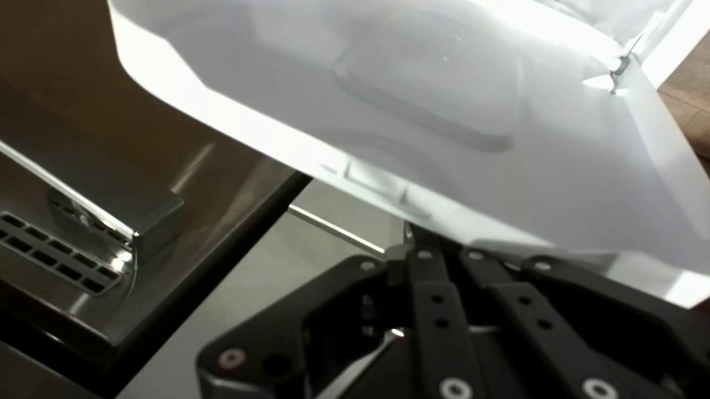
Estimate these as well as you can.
The spot at (415,197) sits 0.140 meters from the camera.
The spot at (80,285) sits 0.198 meters from the camera.
The spot at (522,131) sits 0.227 meters from the camera.
